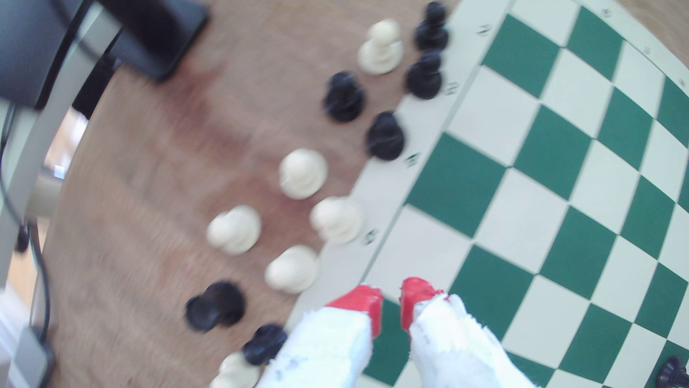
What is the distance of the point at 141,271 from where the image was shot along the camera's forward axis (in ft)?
0.64

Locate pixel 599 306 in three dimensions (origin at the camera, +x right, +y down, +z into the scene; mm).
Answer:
(120, 53, 188)

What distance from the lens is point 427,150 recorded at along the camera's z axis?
7.64 inches

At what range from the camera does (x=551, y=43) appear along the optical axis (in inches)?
7.61

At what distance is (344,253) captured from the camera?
0.632 feet

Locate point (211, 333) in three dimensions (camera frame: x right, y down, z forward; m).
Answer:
(-0.072, 0.062, 0.193)

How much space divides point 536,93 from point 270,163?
13.0 cm

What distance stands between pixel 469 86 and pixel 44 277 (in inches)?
10.28

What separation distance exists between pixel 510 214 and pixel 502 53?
0.255 ft

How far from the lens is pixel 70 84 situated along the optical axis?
0.21m

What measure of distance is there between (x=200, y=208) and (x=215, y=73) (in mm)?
66

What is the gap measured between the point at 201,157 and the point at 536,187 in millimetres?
157

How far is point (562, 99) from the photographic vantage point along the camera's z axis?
193 millimetres

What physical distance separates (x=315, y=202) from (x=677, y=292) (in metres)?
0.21

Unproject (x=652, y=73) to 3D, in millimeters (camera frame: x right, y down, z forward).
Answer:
(168, -75, 190)

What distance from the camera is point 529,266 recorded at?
0.19 metres

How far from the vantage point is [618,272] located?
0.618 ft

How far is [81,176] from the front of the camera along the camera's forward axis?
0.20m
